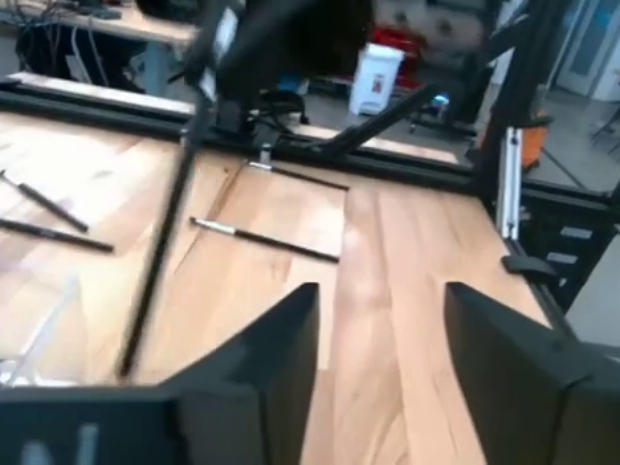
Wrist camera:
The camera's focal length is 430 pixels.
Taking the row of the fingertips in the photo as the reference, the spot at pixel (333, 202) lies above it.
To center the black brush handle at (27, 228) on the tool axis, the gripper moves 280 millimetres left and 65 millimetres down.
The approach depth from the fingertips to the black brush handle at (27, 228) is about 240 millimetres.
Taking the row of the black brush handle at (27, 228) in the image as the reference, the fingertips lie below it.
